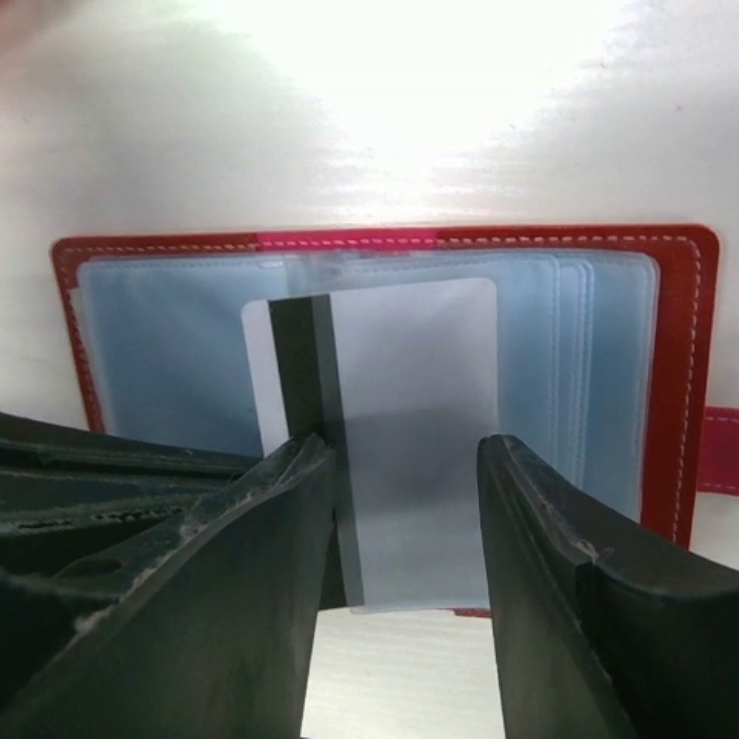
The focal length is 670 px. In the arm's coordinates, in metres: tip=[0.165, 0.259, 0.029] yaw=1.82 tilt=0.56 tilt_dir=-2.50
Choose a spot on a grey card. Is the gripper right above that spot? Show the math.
Grey card: at (413, 401)
Going straight down, the gripper lands at: (412, 429)
Gap right in the image ≈ 0.000 m
Gap up in the image ≈ 0.007 m
Image right, in the arm's axes = (cos(yaw), sin(yaw)) = (cos(1.82), sin(1.82)) = (-0.247, 0.969)
Image up, in the arm's axes = (-sin(yaw), cos(yaw)) = (-0.969, -0.247)
Move = gap right · image right + gap up · image up = 0.000 · (-0.247, 0.969) + 0.007 · (-0.969, -0.247) = (-0.007, -0.002) m
Target = tip + move = (0.165, 0.259) + (-0.007, -0.002) = (0.158, 0.257) m
Length of the move = √((-0.007)² + (-0.002)²) = 0.007 m
Lined up (within 0.02 m)? 0.007 < 0.02, so yes
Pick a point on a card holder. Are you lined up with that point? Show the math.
Card holder: at (679, 354)
Going straight down, the gripper lands at: (412, 429)
Gap right in the image ≈ 0.059 m
Gap up in the image ≈ 0.021 m
Image right, in the arm's axes = (cos(yaw), sin(yaw)) = (cos(1.82), sin(1.82)) = (-0.247, 0.969)
Image up, in the arm's axes = (-sin(yaw), cos(yaw)) = (-0.969, -0.247)
Move = gap right · image right + gap up · image up = 0.059 · (-0.247, 0.969) + 0.021 · (-0.969, -0.247) = (-0.035, 0.052) m
Target = tip + move = (0.165, 0.259) + (-0.035, 0.052) = (0.130, 0.311) m
Length of the move = √((-0.035)² + 0.052²) = 0.063 m
Lined up (within 0.02 m)? 0.063 ≥ 0.02, so no
